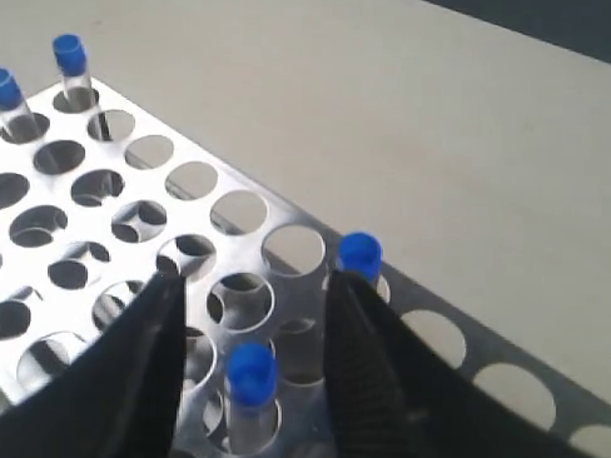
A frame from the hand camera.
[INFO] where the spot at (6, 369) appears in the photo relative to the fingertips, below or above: below
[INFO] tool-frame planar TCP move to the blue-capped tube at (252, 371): left 0.1 centimetres and down 2.3 centimetres
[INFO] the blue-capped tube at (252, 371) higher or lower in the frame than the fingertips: lower
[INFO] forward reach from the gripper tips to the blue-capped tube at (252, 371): 1.1 centimetres
